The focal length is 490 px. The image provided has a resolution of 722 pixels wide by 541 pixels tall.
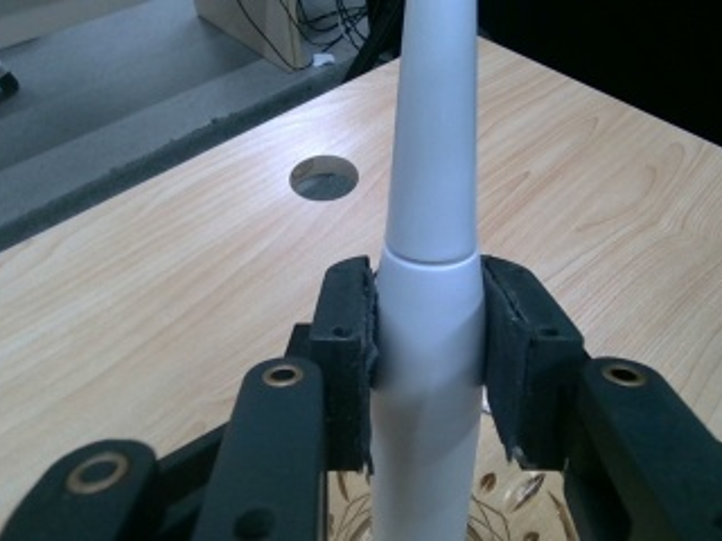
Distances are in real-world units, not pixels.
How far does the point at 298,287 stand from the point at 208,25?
5.969 feet

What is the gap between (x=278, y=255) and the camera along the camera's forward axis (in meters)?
0.310

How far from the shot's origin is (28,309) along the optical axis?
28.9cm

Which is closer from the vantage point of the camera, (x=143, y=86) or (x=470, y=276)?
(x=470, y=276)

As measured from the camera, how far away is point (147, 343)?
0.273 m

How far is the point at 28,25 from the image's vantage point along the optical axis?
1064 mm

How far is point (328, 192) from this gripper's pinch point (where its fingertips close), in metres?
0.251

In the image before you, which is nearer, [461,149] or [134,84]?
[461,149]

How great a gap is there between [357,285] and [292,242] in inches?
9.01

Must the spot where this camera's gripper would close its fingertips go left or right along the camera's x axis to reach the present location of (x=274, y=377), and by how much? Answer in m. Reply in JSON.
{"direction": "left", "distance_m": 0.026}

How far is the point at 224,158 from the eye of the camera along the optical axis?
371 millimetres

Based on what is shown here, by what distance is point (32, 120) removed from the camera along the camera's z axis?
144.3 cm

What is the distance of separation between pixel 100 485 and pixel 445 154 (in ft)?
0.218

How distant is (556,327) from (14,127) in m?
1.745

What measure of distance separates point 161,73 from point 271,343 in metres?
1.595

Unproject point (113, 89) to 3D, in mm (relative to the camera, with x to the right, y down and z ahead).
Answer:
(-767, -565, 1537)

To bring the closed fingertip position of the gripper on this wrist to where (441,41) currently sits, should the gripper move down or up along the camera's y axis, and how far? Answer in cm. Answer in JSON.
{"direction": "up", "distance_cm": 4.4}

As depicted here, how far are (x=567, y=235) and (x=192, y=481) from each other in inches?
11.75

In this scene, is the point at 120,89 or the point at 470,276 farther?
the point at 120,89

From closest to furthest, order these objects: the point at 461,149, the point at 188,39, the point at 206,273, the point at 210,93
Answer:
the point at 461,149
the point at 206,273
the point at 210,93
the point at 188,39

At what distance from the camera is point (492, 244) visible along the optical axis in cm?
31.2

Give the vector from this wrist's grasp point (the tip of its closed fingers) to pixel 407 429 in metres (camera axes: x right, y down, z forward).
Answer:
(-0.004, 0.024, -0.017)

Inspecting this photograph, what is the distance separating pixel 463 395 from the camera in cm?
9.4

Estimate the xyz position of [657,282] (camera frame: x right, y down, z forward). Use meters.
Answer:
(0.180, 0.008, 0.290)

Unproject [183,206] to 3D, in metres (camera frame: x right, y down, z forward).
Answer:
(-0.121, -0.044, 0.340)

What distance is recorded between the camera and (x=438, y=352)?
0.089 metres

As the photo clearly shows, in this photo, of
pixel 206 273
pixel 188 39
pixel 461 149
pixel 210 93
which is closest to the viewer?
pixel 461 149
